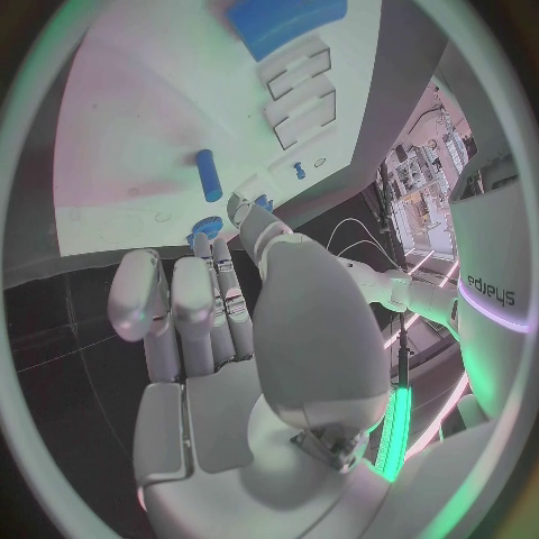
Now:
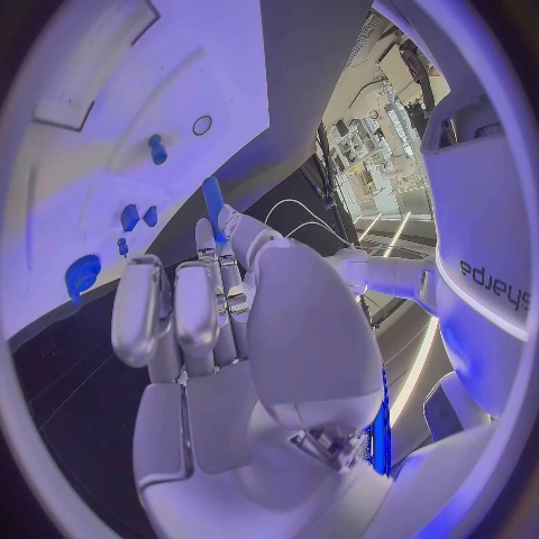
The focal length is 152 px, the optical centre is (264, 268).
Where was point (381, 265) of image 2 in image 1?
[421, 290]
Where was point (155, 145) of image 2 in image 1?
[298, 168]
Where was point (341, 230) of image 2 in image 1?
[392, 254]
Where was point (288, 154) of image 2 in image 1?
[355, 181]
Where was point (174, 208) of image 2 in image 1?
[277, 205]
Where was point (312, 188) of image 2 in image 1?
[370, 211]
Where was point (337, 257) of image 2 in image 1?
[385, 275]
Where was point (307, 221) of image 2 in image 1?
[363, 239]
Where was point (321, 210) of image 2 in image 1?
[377, 233]
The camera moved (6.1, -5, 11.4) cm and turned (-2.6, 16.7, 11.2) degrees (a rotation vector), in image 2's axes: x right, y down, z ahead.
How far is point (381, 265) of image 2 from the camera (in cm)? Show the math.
Same point in image 1: (421, 290)
Lens distortion: too large to triangulate
Depth: about 35.2 cm
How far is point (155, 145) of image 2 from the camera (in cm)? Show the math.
Same point in image 1: (298, 168)
Lens distortion: too large to triangulate
Depth: about 9.4 cm
